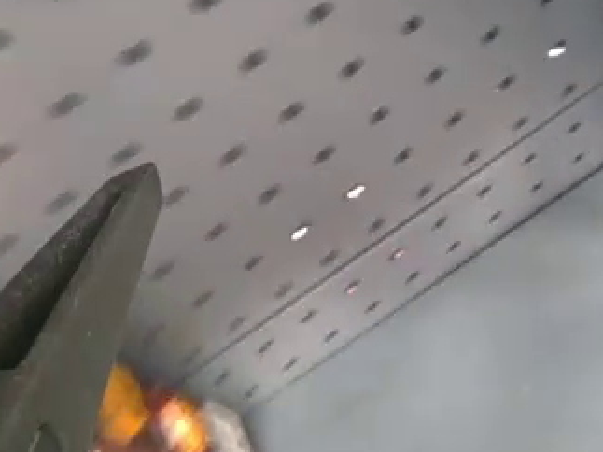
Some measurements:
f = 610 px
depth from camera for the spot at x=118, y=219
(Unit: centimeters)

11.0cm

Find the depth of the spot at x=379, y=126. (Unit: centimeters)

23.1cm

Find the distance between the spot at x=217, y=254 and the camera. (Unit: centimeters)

24.2cm

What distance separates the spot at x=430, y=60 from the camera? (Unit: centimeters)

22.0cm

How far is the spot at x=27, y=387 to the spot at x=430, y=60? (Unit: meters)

0.180m

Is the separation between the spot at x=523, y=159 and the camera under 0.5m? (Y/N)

Y

